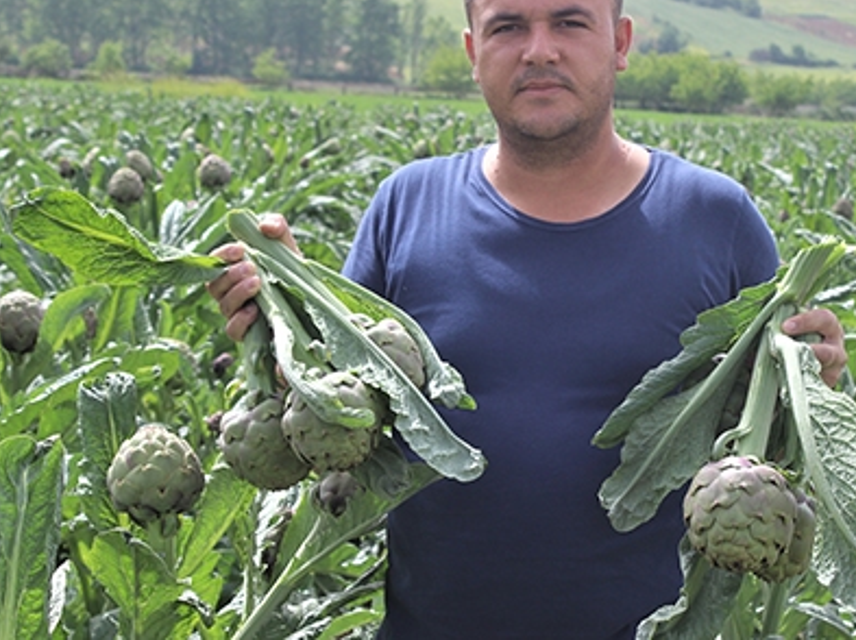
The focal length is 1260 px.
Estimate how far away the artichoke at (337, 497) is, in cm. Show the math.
Endpoints: (349, 471), (326, 512)
Physical size ≈ 6.0 cm
Size in the image = √((349 − 326)² + (512 − 471)²) = 47 px
Distance = focal length × physical size ÷ size in the image = 1260 × 6.0 ÷ 47 = 160.9 cm
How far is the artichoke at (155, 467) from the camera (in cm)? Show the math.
Endpoints: (105, 474), (205, 474)
Physical size ≈ 11.9 cm
Size in the image = 205 − 105 = 100 px
Distance = focal length × physical size ÷ size in the image = 1260 × 11.9 ÷ 100 = 149.9 cm
